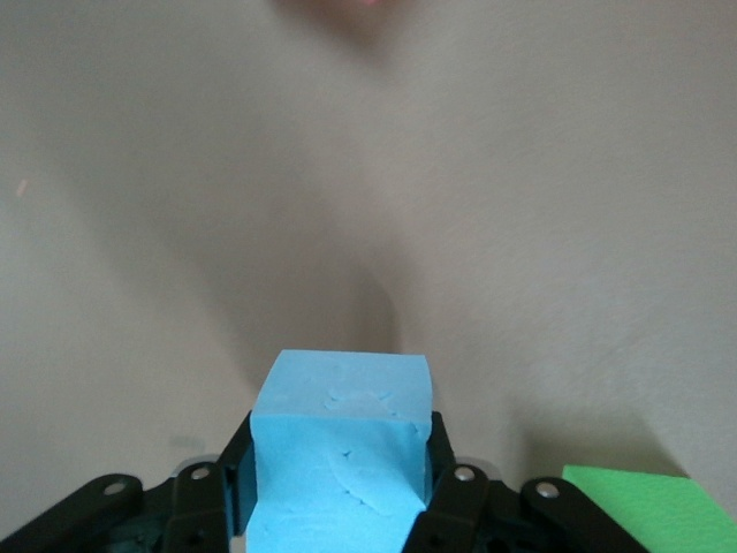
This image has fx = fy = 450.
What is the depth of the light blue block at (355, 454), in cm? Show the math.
Physical span: about 5.1 cm
Endpoints: (255, 451), (426, 457)
Span in pixels = sqrt((426 - 255)^2 + (457 - 451)^2) = 171 px
Depth = focal length * physical span / span in pixels = 450 * 5.1 / 171 = 13.4 cm
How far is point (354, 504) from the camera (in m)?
0.135
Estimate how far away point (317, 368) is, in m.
0.168
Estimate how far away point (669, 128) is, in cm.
18.8
